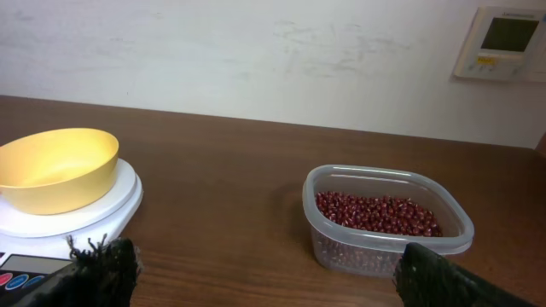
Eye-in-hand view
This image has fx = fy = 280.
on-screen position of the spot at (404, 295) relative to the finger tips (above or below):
below
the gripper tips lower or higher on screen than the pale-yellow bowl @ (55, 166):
lower
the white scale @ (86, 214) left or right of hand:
left
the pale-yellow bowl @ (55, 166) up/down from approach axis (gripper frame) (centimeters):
8 down
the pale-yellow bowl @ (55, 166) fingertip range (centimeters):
36
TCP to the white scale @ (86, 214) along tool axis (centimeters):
16
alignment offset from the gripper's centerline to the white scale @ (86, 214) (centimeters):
19 left and 10 down
